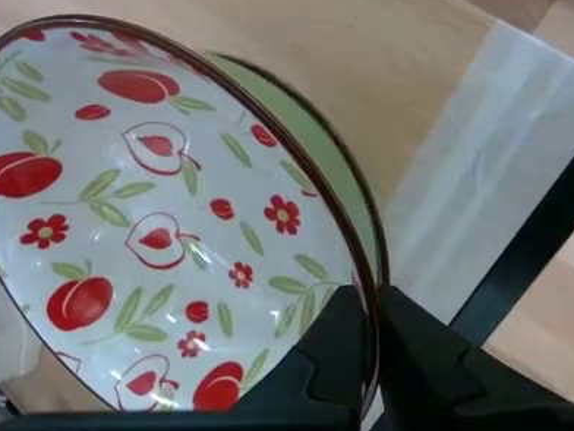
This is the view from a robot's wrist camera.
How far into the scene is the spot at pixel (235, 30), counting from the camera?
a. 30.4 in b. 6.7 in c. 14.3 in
c
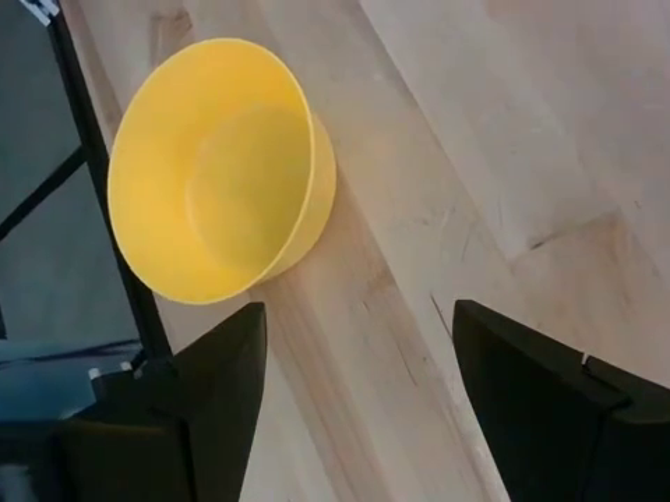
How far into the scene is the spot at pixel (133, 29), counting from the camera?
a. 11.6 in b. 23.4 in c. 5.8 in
a
